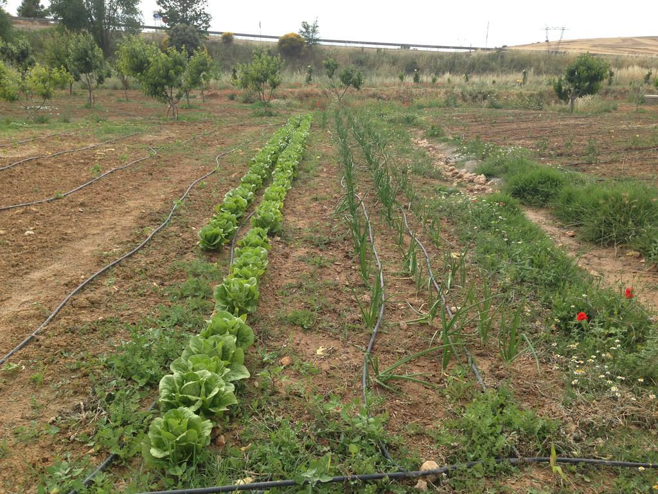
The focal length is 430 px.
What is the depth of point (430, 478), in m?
2.248
